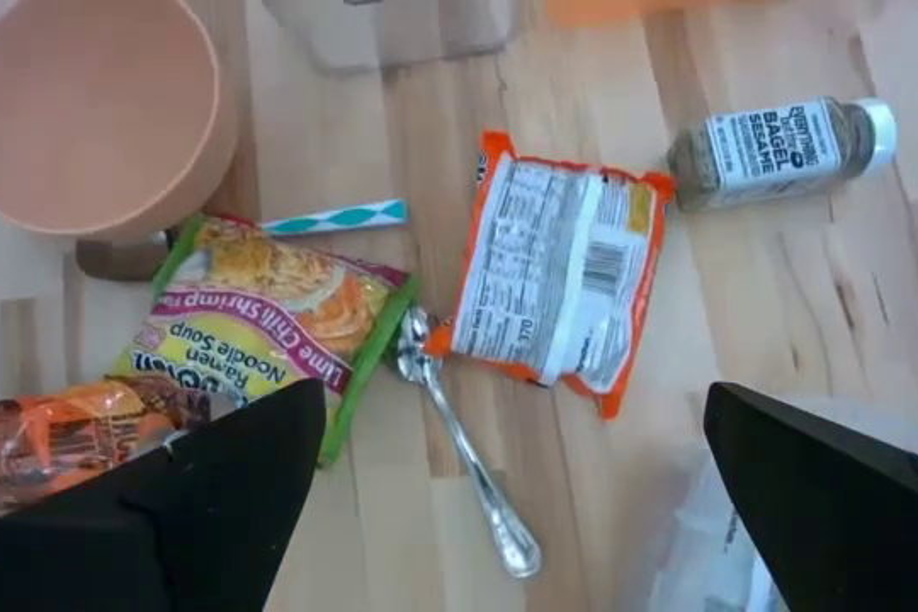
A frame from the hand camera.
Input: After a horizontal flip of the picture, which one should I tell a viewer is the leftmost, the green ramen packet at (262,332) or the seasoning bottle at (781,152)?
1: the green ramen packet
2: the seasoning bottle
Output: 2: the seasoning bottle
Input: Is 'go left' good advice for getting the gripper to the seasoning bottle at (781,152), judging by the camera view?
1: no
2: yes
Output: 1: no
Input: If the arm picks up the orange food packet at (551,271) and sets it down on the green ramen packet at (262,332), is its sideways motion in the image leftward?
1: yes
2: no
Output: 1: yes
